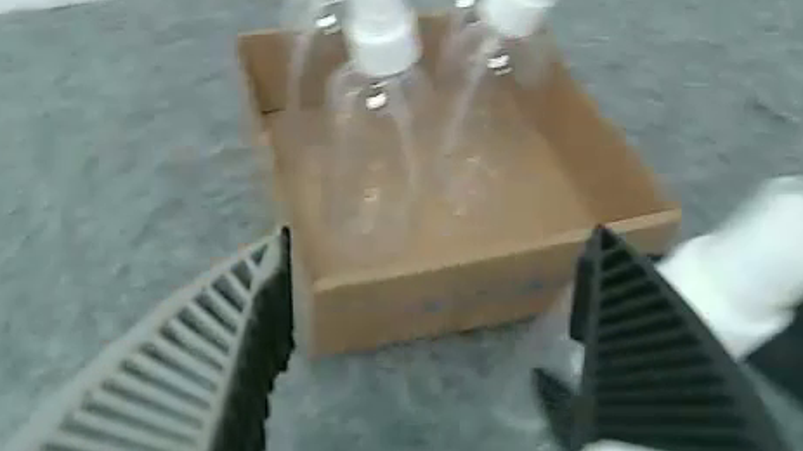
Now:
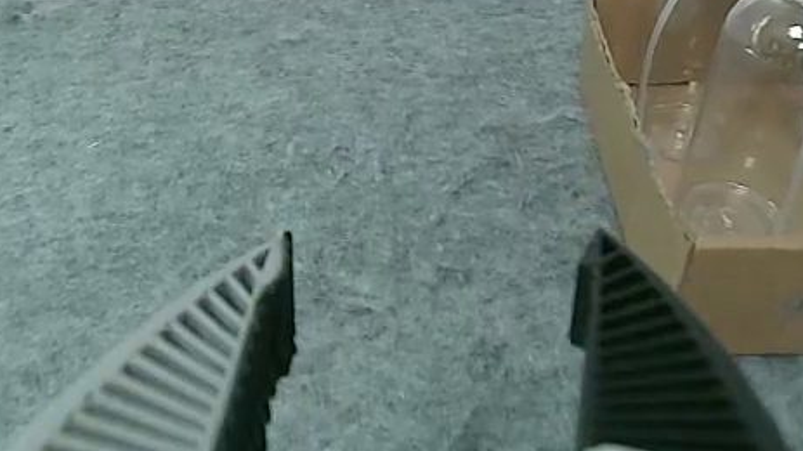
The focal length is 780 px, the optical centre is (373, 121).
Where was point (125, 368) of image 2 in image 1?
on the gripper
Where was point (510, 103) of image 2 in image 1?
[182, 138]
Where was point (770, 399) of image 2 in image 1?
[395, 381]
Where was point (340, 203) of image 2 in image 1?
[24, 269]
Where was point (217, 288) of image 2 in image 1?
on the gripper
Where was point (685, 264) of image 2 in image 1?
[314, 299]
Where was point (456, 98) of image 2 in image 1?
[133, 138]
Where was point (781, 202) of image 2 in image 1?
[402, 205]
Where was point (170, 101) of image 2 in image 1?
out of view
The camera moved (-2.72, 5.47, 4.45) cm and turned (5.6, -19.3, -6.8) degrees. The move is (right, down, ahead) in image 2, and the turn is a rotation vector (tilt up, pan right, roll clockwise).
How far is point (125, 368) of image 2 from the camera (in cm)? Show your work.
In image 1: it moves with the camera, so can't triangulate
Estimated depth ~ 9.2 cm
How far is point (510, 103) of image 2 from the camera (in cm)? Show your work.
In image 1: (182, 138)
Lens distortion: small
Corrected for the turn = (182, 138) rotated by (-5.6, 19.3, 6.8) degrees = (443, 207)
Parallax in y = 207 - 103 = 104 px
Pixels from centre = 207 - 121 = 86 px
Depth = (focal length * move down - pixels from centre * move ahead) / parallax = (780 * 5.47 - 86 * 4.45) / 104 = (4266.6 - 382.7) / 104 = 3883.9 / 104 = 37.3 cm
